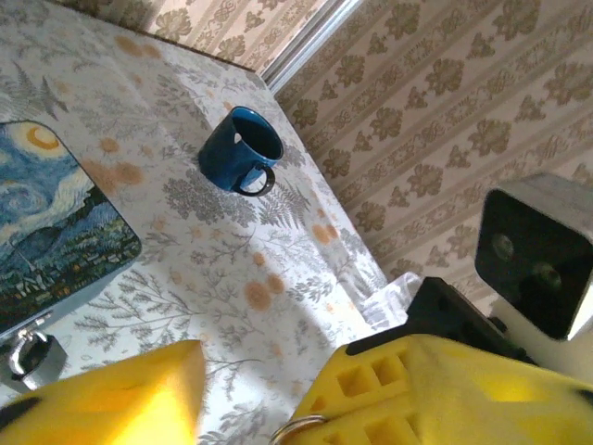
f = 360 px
Tell me which of the blue mug and the padlock sits nearer to the lens.
(A) the blue mug
(B) the padlock

B

The blue mug — how wide is it in reality?
(A) 98mm
(B) 195mm
(C) 388mm

A

